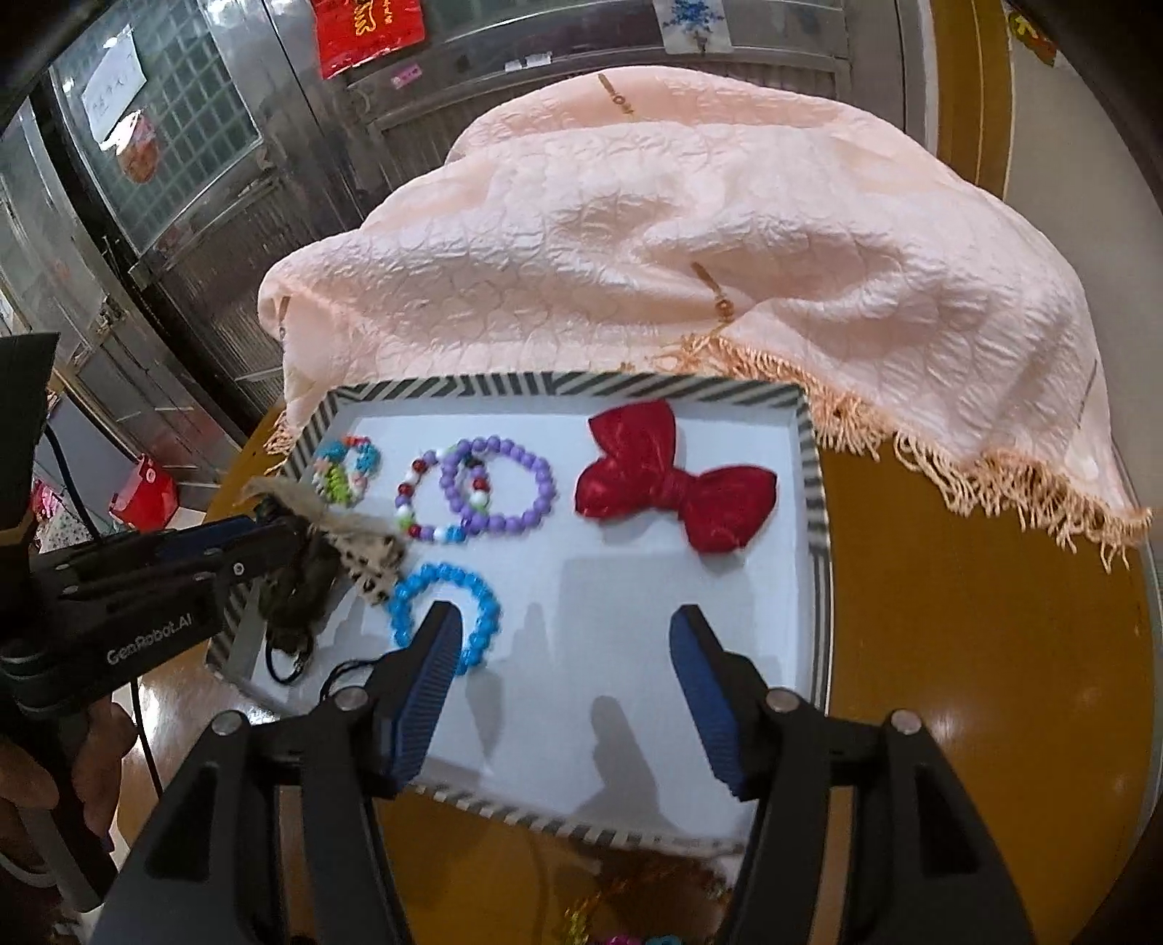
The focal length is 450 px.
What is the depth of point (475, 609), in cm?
22.3
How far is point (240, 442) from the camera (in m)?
1.159
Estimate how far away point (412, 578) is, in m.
0.231
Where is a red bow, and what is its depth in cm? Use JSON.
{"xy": [720, 507], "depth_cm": 20.7}
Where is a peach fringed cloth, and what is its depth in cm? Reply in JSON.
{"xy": [640, 218], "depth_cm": 26.8}
